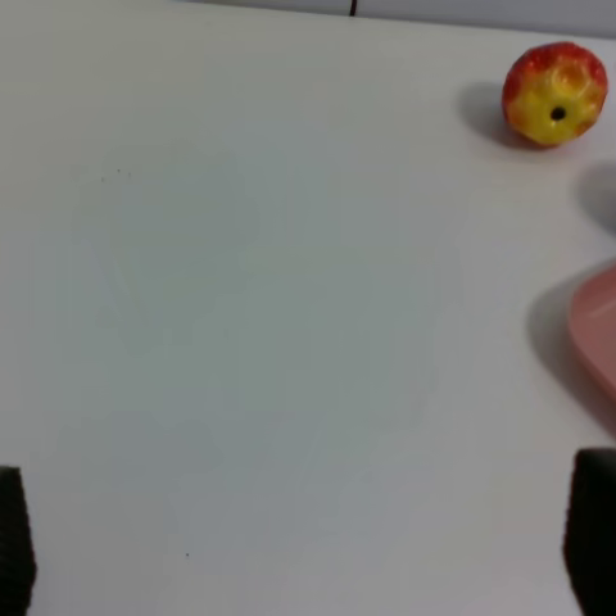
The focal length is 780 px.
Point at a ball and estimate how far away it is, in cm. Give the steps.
Position in the image: (553, 94)
Edges: (509, 71), (599, 115)
Size in the image = √((599 - 509)² + (115 - 71)²) = 100 px
Real size ≈ 6.3 cm
Depth = focal length · real size / size in the image = 780 · 6.3 / 100 = 49.1 cm
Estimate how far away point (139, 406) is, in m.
0.40
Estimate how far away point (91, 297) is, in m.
0.44
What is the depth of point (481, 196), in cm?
51.8
